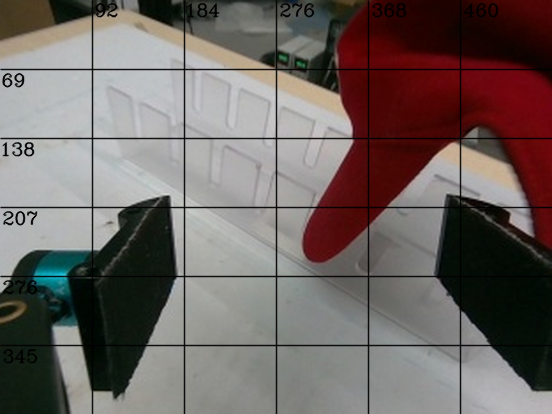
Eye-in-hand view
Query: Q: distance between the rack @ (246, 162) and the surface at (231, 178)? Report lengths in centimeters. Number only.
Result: 2.2
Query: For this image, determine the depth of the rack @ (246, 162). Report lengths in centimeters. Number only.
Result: 23.6
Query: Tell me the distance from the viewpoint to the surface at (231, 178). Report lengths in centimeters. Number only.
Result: 25.4
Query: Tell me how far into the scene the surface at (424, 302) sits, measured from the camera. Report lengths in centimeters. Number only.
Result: 21.3
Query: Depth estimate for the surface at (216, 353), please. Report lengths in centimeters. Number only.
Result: 21.4
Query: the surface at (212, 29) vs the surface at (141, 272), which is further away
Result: surface at (212, 29)
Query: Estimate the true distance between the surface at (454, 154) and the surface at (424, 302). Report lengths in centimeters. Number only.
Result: 24.4
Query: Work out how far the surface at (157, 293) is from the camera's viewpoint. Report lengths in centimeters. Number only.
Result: 8.9
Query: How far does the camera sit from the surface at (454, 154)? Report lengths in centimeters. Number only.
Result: 40.5
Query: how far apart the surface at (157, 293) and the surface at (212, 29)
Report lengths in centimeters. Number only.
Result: 224.3
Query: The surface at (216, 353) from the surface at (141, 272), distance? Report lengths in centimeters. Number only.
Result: 14.9
